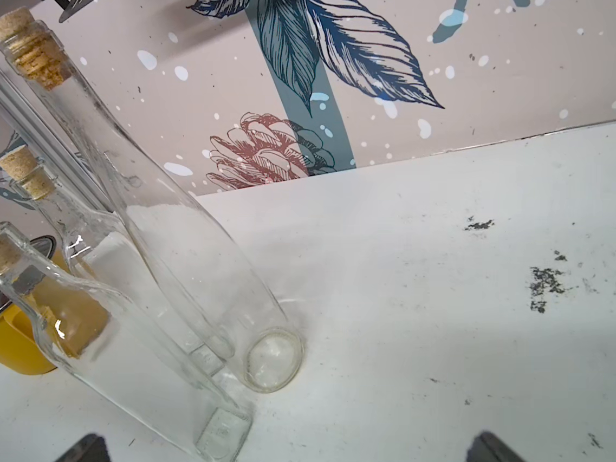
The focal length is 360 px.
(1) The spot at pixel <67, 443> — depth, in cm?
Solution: 41.0
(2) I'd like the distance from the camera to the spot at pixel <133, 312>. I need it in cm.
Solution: 24.2
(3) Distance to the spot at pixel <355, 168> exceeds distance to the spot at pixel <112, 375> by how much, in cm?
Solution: 38.2
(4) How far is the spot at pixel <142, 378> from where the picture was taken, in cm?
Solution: 24.7
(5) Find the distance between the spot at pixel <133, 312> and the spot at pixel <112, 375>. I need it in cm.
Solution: 4.0
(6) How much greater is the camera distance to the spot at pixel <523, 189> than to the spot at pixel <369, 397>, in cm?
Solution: 10.1
